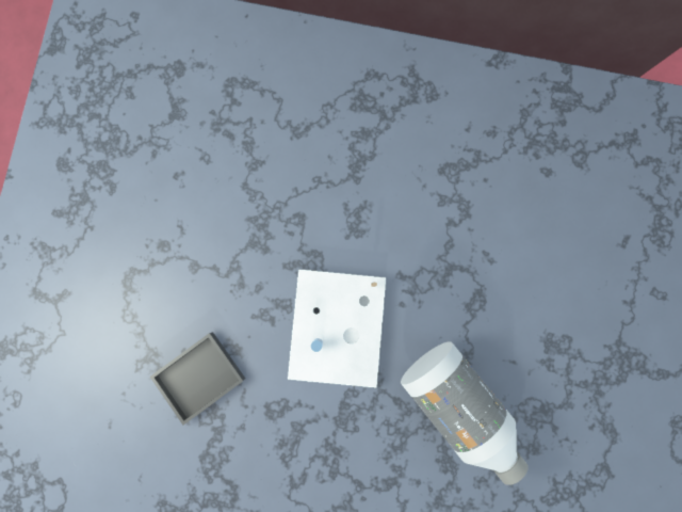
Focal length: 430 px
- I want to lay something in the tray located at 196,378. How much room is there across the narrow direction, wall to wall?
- 5.5cm.
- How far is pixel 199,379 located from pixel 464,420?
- 27.3cm.
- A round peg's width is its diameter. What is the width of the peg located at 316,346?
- 1.2cm.
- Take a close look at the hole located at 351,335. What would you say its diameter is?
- 1.7cm.
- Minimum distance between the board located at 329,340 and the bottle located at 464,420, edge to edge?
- 2.5cm.
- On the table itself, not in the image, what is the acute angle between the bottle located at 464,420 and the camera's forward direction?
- 37°.
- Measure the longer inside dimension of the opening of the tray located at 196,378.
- 7.0cm.
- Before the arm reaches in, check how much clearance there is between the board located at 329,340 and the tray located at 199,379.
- 4.7cm.
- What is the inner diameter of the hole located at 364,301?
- 1.1cm.
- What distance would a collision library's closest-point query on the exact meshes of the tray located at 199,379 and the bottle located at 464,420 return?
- 16.4cm.
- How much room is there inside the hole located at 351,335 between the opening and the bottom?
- 0.6cm.
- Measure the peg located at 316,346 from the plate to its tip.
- 2.1cm.
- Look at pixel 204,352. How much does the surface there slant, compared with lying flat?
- 0°.
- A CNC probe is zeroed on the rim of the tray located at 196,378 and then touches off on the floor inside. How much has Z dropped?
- 1.0cm.
